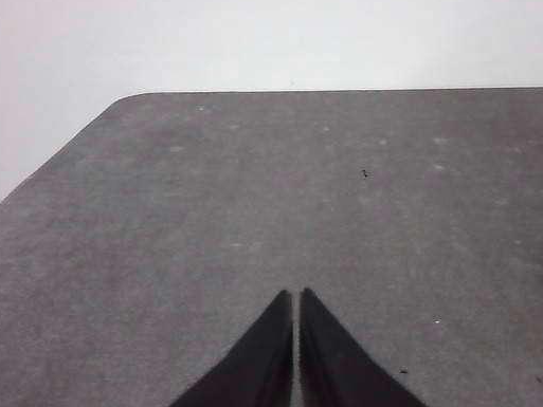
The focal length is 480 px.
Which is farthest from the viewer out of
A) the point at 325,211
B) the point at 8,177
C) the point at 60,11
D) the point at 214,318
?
the point at 8,177

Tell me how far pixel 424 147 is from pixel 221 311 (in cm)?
31.8

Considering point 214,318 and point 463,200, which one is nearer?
point 214,318

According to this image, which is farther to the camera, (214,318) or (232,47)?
(232,47)

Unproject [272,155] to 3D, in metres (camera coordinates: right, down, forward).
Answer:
(0.001, -0.052, 0.522)

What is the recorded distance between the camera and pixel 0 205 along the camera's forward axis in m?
0.456

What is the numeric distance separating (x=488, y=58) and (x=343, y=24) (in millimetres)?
214

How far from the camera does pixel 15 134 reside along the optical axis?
765 millimetres

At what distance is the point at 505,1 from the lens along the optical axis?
2.061 feet

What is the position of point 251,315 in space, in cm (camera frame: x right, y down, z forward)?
(-1.3, 7.2, 31.3)

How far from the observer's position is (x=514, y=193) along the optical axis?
1.406 ft

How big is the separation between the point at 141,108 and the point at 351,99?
0.974 ft

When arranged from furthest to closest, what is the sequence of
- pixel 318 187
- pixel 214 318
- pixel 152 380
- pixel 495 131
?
pixel 495 131 → pixel 318 187 → pixel 214 318 → pixel 152 380

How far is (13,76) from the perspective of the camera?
721 millimetres

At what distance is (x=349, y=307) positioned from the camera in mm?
315

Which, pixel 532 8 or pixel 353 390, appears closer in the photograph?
pixel 353 390

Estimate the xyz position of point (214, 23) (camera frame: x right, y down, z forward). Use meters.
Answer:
(-0.080, -0.252, 0.671)

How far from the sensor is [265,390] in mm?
81

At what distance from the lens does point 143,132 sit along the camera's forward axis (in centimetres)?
59.9

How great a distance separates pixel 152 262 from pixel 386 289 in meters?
0.173

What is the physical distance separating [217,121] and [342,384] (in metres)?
0.569

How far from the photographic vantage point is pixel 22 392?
0.273m

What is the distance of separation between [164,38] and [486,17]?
0.448 metres
